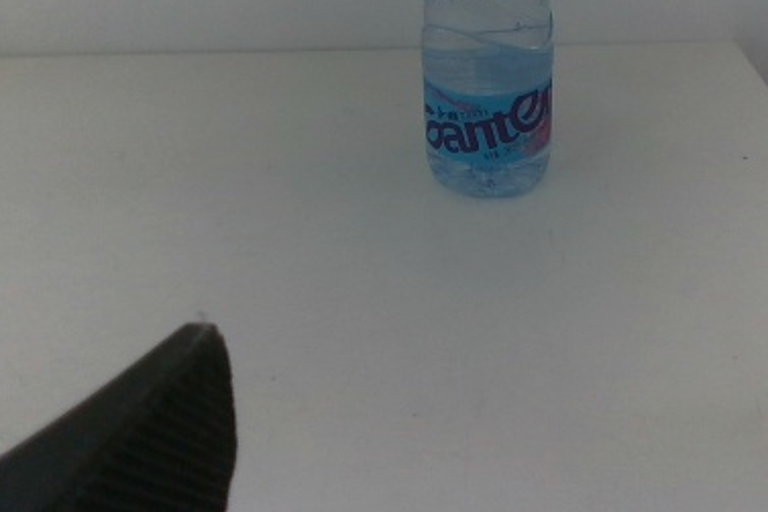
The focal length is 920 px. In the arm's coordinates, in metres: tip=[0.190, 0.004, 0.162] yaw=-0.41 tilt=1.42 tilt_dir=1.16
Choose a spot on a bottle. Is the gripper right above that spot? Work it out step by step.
Bottle: at (489, 25)
Going straight down, the gripper lands: below the image
Error right in the image ≈ 0.005 m
Error up in the image ≈ 0.303 m
Image right, in the arm's axes = (cos(yaw), sin(yaw)) = (cos(-0.41), sin(-0.41)) = (0.917, -0.399)
Image up, in the arm's axes = (-sin(yaw), cos(yaw)) = (0.399, 0.917)
Move = error right * image right + error up * image up = 0.005 * (0.917, -0.399) + 0.303 * (0.399, 0.917) = (0.125, 0.276) m
Goal = tip + move = (0.190, 0.004) + (0.125, 0.276) = (0.315, 0.280) m
Distance to move = sqrt(0.125^2 + 0.276^2) = 0.303 m
Lined up (within 0.02 m)? 0.303 >= 0.02, so no
